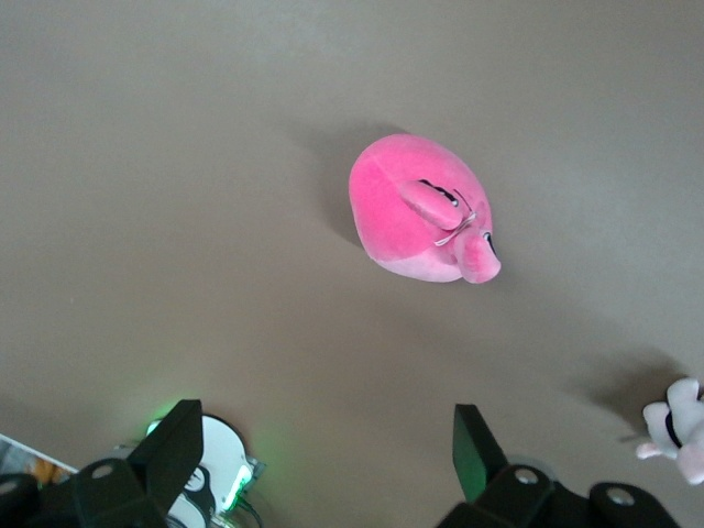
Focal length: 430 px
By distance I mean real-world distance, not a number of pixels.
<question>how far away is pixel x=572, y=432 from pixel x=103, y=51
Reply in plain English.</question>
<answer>Somewhere around 0.847 m.</answer>
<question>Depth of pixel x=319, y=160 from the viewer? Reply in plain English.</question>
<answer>About 0.543 m from the camera.</answer>
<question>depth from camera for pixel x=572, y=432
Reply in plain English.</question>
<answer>That's 0.668 m.</answer>
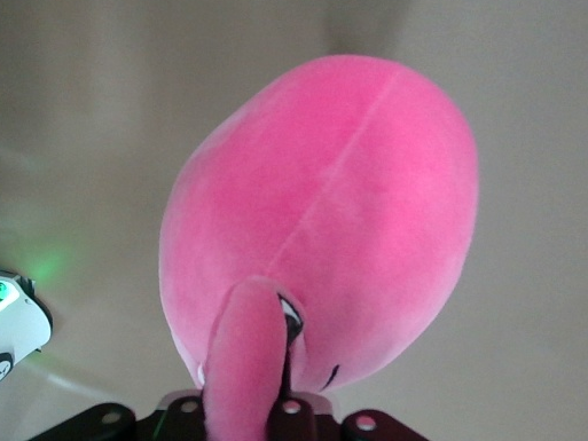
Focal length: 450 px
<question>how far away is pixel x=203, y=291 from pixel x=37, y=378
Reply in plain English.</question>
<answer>Somewhere around 0.974 m.</answer>
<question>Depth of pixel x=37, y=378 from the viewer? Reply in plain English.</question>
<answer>About 0.928 m from the camera.</answer>
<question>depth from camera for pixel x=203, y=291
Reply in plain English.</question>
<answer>That's 0.165 m.</answer>
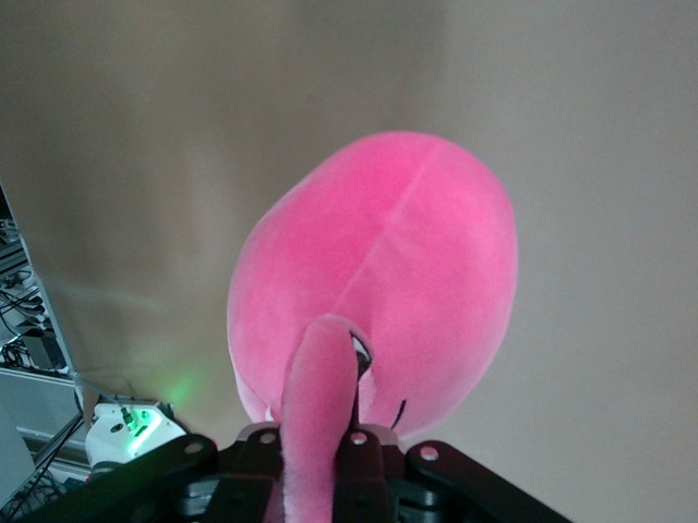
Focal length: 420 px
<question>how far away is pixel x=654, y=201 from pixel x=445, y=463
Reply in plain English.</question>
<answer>Somewhere around 0.485 m.</answer>
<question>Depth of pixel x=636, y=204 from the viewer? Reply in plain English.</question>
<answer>About 0.465 m from the camera.</answer>
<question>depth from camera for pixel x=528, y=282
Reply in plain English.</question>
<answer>That's 0.538 m.</answer>
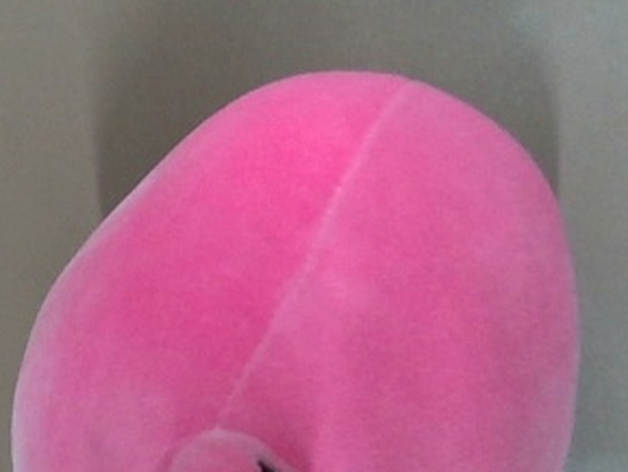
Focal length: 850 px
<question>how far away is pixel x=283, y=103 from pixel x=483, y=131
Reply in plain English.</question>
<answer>Somewhere around 0.046 m.</answer>
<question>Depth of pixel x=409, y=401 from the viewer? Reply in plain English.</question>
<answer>About 0.159 m from the camera.</answer>
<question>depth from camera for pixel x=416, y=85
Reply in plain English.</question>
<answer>That's 0.196 m.</answer>
